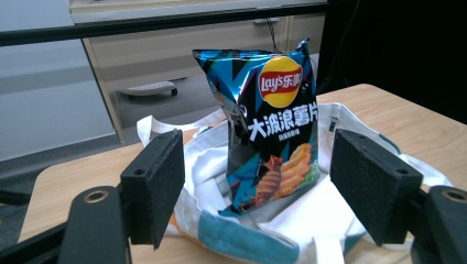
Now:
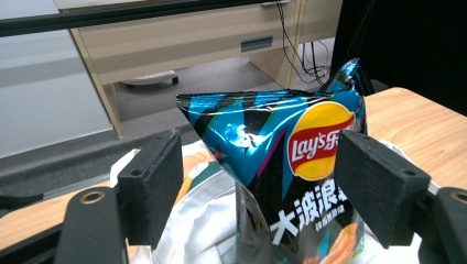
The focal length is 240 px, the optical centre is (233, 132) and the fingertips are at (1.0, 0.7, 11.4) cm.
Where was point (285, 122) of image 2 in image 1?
[256, 67]
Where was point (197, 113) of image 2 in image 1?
[204, 59]
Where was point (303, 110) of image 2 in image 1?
[267, 60]
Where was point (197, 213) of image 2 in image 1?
[200, 154]
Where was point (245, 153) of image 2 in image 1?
[232, 81]
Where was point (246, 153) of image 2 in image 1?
[232, 81]
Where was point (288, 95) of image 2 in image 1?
[259, 53]
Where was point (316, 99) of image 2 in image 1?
[276, 55]
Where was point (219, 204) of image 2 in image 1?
[216, 150]
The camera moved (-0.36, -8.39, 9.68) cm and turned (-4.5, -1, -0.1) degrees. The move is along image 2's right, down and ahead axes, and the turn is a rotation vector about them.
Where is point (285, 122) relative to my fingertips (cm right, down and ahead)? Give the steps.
In image 1: (256, 67)
Lens distortion: small
Without the rotation = (256, 67) rotated by (4.5, 1, 0.1) degrees = (261, 46)
Shift in y = 46 - 122 = -76 px
Pixels from centre = 46 - 132 = -86 px
Depth = (focal length × move down - pixels from centre × move ahead) / shift = (240 × (-8.39) - (-86) × 9.68) / (-76) = (-2013.6 - (-832.48)) / (-76) = -1181.12 / (-76) = 15.5 cm
Right of the camera = (x - centre x) × depth / focal length = (285 - 233) × 15.5 / 240 = 3.4 cm
Down from the camera = (y - centre y) × depth / focal length = (122 - 132) × 15.5 / 240 = -0.6 cm
From the fingertips = (right, down, depth) - fingertips = (3.4, -0.6, 15.5) - (1.0, 0.7, 11.4) = (2.4, -1.3, 4.1) cm
Between the fingers? no
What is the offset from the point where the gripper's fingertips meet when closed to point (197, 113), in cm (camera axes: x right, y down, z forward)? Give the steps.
In image 1: (204, 59)
Lens distortion: small
Without the rotation = (204, 59) rotated by (4.5, 1, 0.1) degrees = (208, 38)
Shift in y = 38 - 113 = -75 px
Pixels from centre = 38 - 132 = -94 px
Depth = (focal length × move down - pixels from centre × move ahead) / shift = (240 × (-8.39) - (-94) × 9.68) / (-75) = (-2013.6 - (-909.92)) / (-75) = -1103.68 / (-75) = 14.7 cm
Right of the camera = (x - centre x) × depth / focal length = (197 - 233) × 14.7 / 240 = -2.2 cm
Down from the camera = (y - centre y) × depth / focal length = (113 - 132) × 14.7 / 240 = -1.2 cm
From the fingertips = (right, down, depth) - fingertips = (-2.2, -1.2, 14.7) - (1.0, 0.7, 11.4) = (-3.2, -1.9, 3.3) cm
Between the fingers? no
